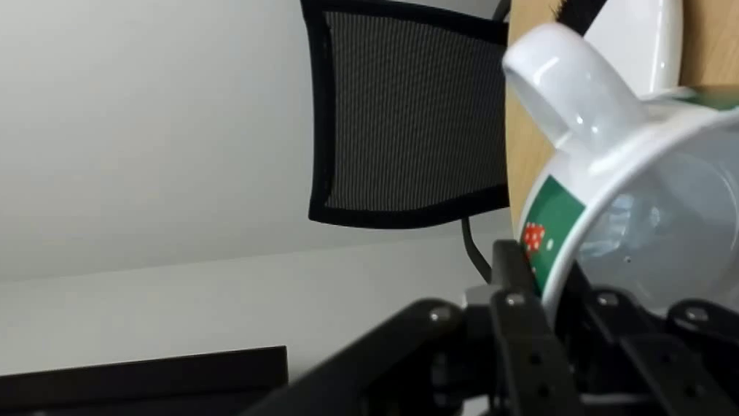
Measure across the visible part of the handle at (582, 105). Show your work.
Physical size ≈ 3.9 cm
Endpoints: (526, 33), (614, 146)
Size in the image = √((614 - 526)² + (146 - 33)²) = 143 px
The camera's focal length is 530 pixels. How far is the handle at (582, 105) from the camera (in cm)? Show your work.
Distance from the camera = focal length · physical size / size in the image = 530 · 3.9 / 143 = 14.5 cm
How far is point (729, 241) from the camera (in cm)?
19.2
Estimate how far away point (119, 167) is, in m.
1.388
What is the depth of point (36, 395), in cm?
114.6
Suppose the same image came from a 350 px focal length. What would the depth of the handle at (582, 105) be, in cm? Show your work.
Distance from the camera = focal length · physical size / size in the image = 350 · 3.9 / 143 = 9.5 cm
